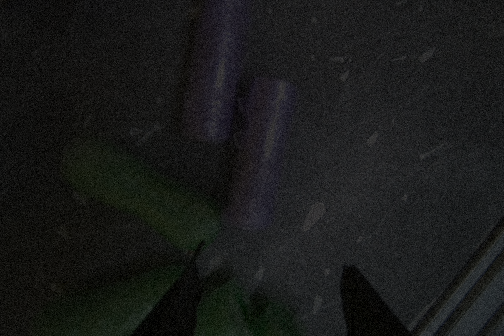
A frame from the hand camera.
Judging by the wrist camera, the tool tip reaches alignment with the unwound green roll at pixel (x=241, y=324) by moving down.
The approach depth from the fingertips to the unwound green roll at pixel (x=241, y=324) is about 0.03 m.
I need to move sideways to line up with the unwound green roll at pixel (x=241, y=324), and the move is 0.02 m left.
